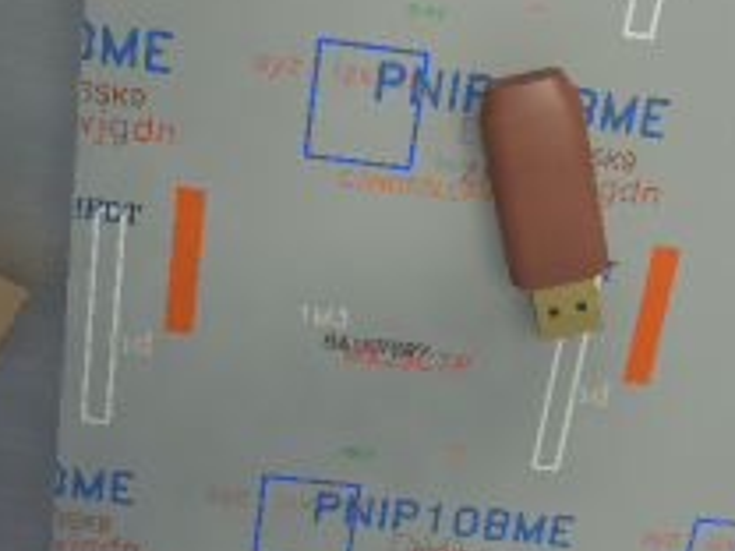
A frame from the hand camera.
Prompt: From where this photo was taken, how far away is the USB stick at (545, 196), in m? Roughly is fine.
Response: Roughly 0.20 m from the viewpoint.

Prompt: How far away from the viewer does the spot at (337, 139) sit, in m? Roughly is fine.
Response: 0.20 m or so.

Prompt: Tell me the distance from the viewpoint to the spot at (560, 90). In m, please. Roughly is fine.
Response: 0.19 m, roughly.

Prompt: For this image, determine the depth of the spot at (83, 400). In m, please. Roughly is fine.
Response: Approximately 0.22 m.

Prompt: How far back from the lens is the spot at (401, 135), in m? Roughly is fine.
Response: Around 0.20 m.

